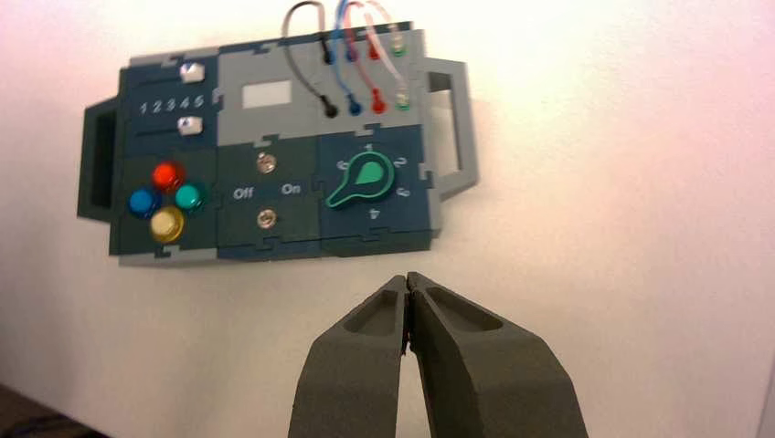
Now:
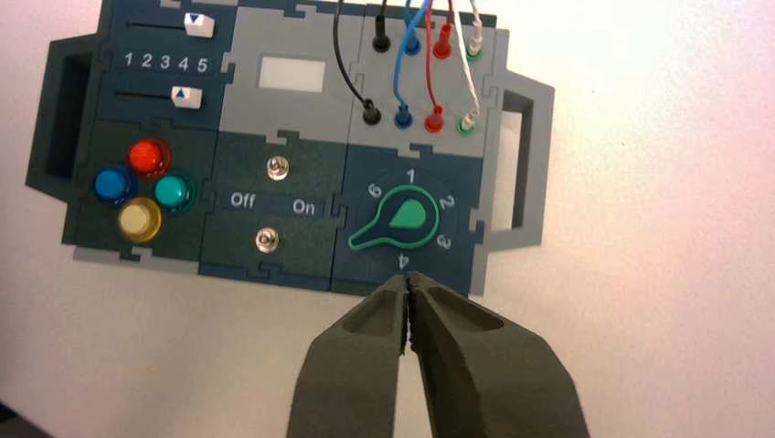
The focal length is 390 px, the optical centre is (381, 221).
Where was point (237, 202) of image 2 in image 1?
[239, 195]
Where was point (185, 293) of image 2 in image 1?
[210, 293]
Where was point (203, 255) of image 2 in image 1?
[219, 241]
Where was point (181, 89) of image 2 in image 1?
[185, 119]
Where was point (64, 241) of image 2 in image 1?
[110, 253]
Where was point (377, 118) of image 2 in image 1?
[335, 111]
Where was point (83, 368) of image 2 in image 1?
[134, 373]
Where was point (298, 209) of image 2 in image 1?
[287, 191]
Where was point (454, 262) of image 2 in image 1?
[414, 206]
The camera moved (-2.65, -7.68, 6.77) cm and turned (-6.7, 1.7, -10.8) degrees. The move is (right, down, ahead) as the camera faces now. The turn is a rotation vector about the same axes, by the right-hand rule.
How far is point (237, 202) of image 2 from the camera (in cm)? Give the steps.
Match in image 1: (239, 195)
Lens distortion: small
Without the rotation = (239, 195) rotated by (6.7, -1.7, 10.8) degrees = (235, 120)
Parallax in y = 120 - 202 = -82 px
Pixels from centre = 120 - 221 = -101 px
Depth = (focal length * move down - pixels from centre * move ahead) / parallax = (390 * (-7.68) - (-101) * 6.77) / (-82) = (-2995.2 - (-683.77)) / (-82) = -2311.43 / (-82) = 28.2 cm
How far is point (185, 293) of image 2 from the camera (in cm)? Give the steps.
Match in image 1: (210, 293)
Lens distortion: small
Without the rotation = (210, 293) rotated by (6.7, -1.7, 10.8) degrees = (192, 213)
Parallax in y = 213 - 293 = -80 px
Pixels from centre = 213 - 221 = -8 px
Depth = (focal length * move down - pixels from centre * move ahead) / parallax = (390 * (-7.68) - (-8) * 6.77) / (-80) = (-2995.2 - (-54.16)) / (-80) = -2941.04 / (-80) = 36.8 cm
